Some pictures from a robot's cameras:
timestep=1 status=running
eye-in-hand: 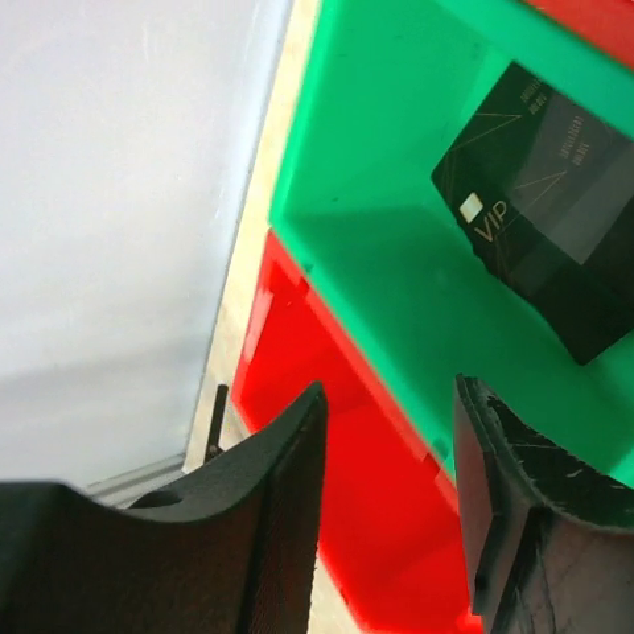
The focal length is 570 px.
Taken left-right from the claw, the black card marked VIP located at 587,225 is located 6.8 centimeters to the right.
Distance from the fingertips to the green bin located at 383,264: 9.1 centimeters.
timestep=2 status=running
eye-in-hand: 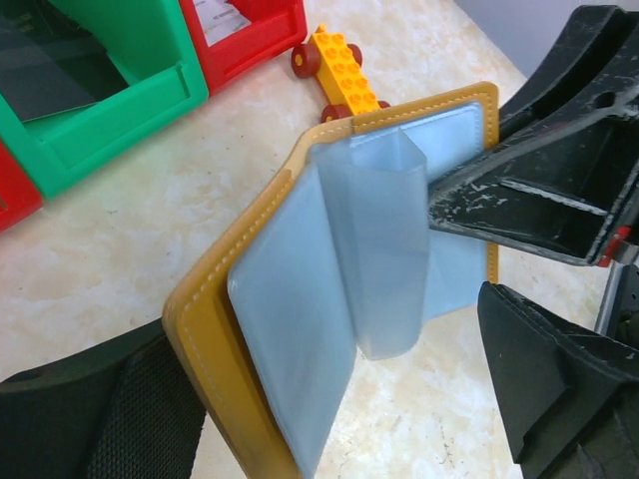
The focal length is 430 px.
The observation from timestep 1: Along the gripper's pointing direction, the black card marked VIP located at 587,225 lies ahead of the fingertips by 7.6 centimeters.
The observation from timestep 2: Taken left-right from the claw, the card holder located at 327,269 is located 1.0 centimeters to the left.
